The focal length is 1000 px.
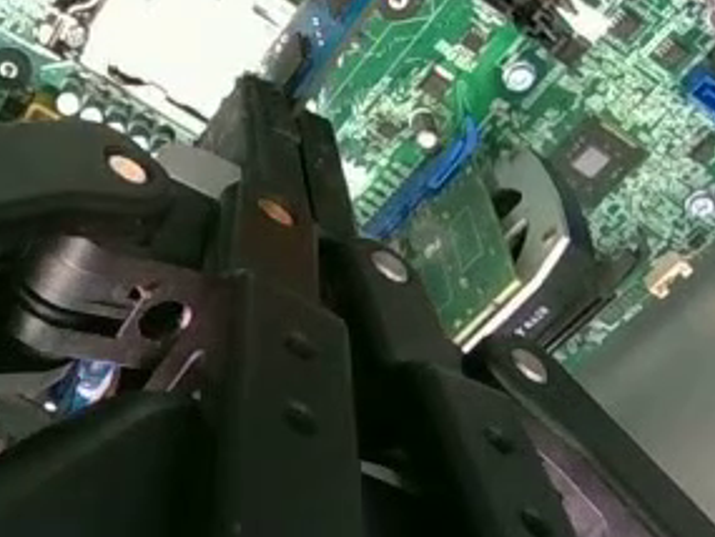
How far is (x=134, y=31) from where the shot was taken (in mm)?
250

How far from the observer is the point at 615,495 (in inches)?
4.50

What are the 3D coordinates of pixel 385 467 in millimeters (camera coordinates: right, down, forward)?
(2, 20, 103)

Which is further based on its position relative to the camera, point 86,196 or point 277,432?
point 86,196

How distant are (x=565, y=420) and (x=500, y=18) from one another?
0.16 m

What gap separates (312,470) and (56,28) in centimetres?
20.0

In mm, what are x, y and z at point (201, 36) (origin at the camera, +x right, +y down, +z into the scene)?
(-40, -60, 252)

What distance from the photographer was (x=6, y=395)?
4.21 inches

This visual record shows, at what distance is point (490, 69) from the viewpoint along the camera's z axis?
26.8 cm

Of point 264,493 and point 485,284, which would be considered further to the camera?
point 485,284

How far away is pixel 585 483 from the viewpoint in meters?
0.12

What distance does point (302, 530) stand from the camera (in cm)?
7.5

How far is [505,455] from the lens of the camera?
98mm

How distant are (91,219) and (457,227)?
0.15 meters

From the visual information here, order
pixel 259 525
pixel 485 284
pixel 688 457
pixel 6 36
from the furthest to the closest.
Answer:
pixel 688 457 > pixel 6 36 > pixel 485 284 > pixel 259 525

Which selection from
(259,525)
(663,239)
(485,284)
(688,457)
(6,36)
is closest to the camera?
(259,525)

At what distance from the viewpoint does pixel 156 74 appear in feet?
0.84

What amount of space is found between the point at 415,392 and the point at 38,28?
0.19 m

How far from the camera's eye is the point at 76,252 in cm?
11.0

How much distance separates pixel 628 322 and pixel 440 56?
109 mm

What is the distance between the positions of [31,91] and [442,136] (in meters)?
0.11

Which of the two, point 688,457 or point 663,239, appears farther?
point 663,239

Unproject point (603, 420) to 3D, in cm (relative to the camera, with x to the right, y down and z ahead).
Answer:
(2.9, 1.8, 12.5)
